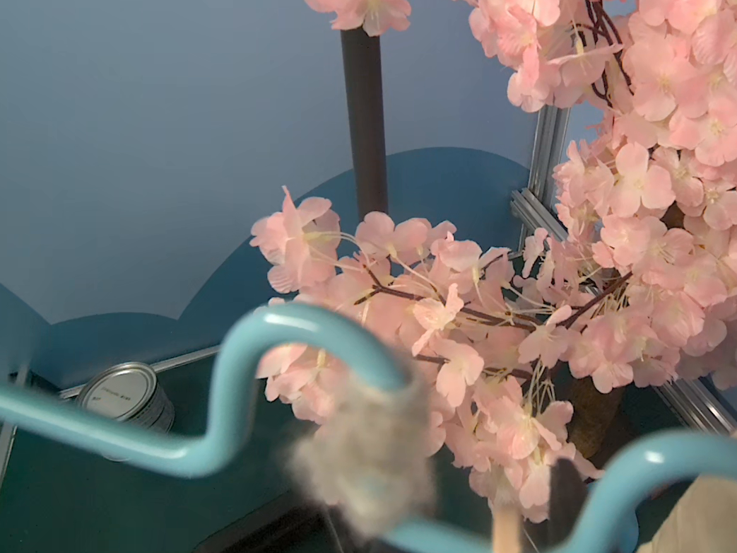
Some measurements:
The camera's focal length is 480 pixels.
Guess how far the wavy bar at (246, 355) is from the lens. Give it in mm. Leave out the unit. 74
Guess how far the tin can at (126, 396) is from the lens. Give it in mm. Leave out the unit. 612
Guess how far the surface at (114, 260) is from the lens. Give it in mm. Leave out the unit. 653
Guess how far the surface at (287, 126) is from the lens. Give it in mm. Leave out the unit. 599
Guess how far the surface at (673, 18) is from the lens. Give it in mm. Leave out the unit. 198
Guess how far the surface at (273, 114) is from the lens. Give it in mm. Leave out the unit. 587
